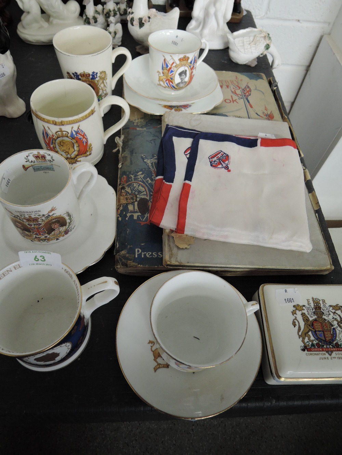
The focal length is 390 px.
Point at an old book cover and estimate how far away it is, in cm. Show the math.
Position in the image: (144, 164)
Edges: (115, 267), (242, 73)
Size in pixels = √((242 − 115)² + (267 − 73)²) = 232 px
Actual size ≈ 29.1 cm
Depth = focal length × actual size ÷ size in pixels = 390 × 29.1 ÷ 232 = 48.9 cm
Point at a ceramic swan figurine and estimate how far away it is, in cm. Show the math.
Position in the image: (251, 46)
Edges: (228, 40), (279, 55)
Size in pixels = √((279 − 228)² + (55 − 40)²) = 53 px
Actual size ≈ 8.5 cm
Depth = focal length × actual size ÷ size in pixels = 390 × 8.5 ÷ 53 = 62.5 cm
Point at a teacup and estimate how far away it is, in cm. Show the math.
Position in the image: (199, 321)
Edges: (159, 345), (240, 294)
Size in pixels = √((240 − 159)² + (345 − 294)²) = 96 px
Actual size ≈ 9.2 cm
Depth = focal length × actual size ÷ size in pixels = 390 × 9.2 ÷ 96 = 37.4 cm
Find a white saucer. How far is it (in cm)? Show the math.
Position in the image: (173, 381)
Edges: (116, 329), (240, 397)
Size in pixels = √((240 − 116)² + (397 − 329)²) = 141 px
Actual size ≈ 12.9 cm
Depth = focal length × actual size ÷ size in pixels = 390 × 12.9 ÷ 141 = 35.7 cm
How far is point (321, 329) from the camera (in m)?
0.381
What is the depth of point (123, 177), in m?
0.478
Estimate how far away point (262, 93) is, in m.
0.590
